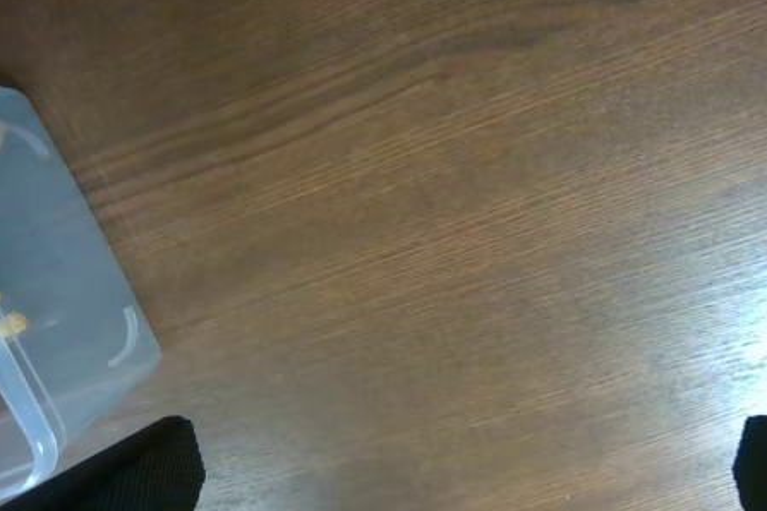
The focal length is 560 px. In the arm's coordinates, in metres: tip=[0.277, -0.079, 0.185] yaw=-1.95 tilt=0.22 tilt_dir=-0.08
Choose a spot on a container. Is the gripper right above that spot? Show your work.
Container: at (47, 338)
Going straight down, the gripper lands at: (487, 227)
Offset right in the image ≈ -0.190 m
Offset up in the image ≈ -0.039 m
Image right, in the arm's axes = (cos(yaw), sin(yaw)) = (cos(-1.95), sin(-1.95)) = (-0.370, -0.929)
Image up, in the arm's axes = (-sin(yaw), cos(yaw)) = (0.929, -0.370)
Move = offset right · image right + offset up · image up = -0.190 · (-0.370, -0.929) + (-0.039) · (0.929, -0.370) = (0.034, 0.191) m
New position = tip + move = (0.277, -0.079) + (0.034, 0.191) = (0.311, 0.112) m
Length of the move = √(0.034² + 0.191²) = 0.194 m
Lined up (within 0.02 m)? 0.194 ≥ 0.02, so no
